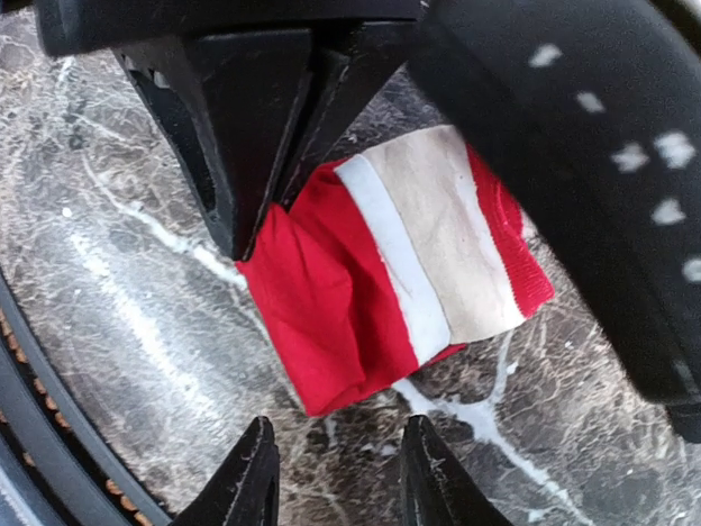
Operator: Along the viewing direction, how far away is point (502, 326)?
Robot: 13.2 centimetres
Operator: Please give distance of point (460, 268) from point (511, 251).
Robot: 2.0 centimetres
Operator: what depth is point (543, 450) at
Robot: 13.6 centimetres
